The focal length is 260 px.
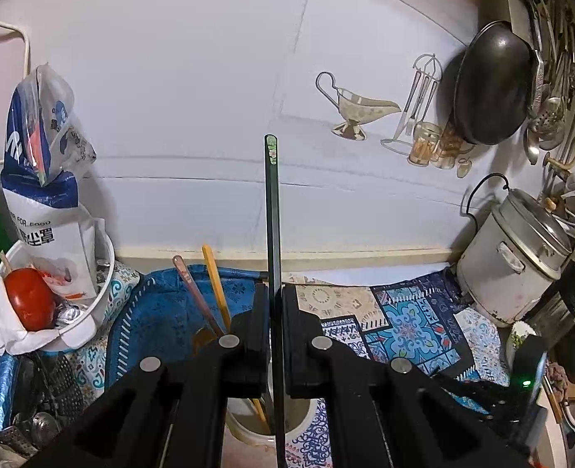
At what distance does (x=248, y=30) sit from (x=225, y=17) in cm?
2.9

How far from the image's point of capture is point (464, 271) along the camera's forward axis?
1.677 feet

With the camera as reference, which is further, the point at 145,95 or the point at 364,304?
the point at 364,304

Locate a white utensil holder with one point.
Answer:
(259, 426)

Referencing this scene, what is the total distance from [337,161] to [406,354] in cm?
33.3

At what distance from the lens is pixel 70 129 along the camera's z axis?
17.1 cm

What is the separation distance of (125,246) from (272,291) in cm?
33.8

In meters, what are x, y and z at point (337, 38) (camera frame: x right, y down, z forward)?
(0.061, -0.224, 0.228)

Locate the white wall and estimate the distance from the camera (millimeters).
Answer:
(193, 85), 232 millimeters

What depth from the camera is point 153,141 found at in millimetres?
261

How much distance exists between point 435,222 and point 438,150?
186 mm

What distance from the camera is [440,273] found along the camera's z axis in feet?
1.776

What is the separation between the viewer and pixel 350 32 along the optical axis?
8.80 inches

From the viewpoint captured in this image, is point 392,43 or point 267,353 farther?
point 392,43

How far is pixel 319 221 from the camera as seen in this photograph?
0.409 meters

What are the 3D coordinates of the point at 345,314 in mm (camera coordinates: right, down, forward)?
(100, 137, 415)

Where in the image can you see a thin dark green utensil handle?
(271, 210)

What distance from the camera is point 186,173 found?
0.301m

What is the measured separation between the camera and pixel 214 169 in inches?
12.13

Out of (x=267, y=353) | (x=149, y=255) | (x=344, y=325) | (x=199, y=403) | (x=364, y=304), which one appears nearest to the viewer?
(x=199, y=403)
